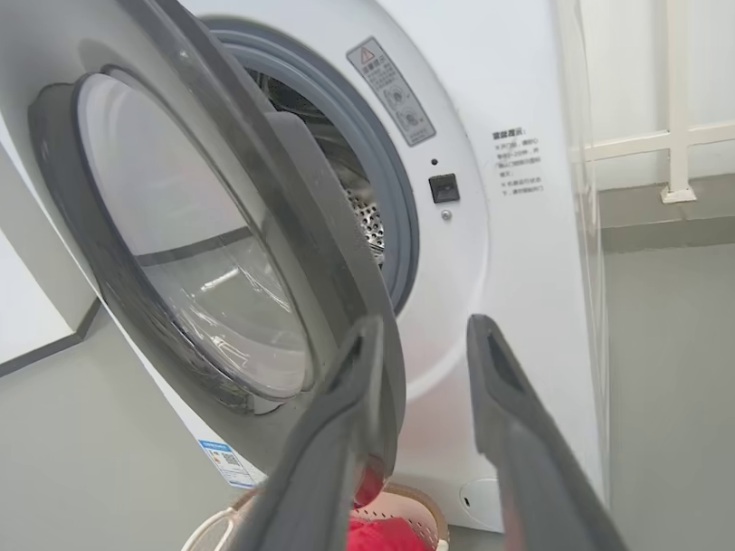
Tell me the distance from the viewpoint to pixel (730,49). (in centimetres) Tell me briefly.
Pixel (730,49) sits about 75.8 centimetres away.
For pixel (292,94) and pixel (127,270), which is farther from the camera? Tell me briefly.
It would be pixel (127,270).
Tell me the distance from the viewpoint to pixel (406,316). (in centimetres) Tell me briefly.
Roughly 40.2 centimetres.
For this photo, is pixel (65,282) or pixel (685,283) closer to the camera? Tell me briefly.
Going with pixel (685,283).
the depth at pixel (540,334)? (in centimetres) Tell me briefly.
33.0 centimetres.
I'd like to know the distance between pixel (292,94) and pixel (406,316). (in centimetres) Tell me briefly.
Looks like 20.9 centimetres.
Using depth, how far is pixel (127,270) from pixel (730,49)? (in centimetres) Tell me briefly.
Around 108.8 centimetres.
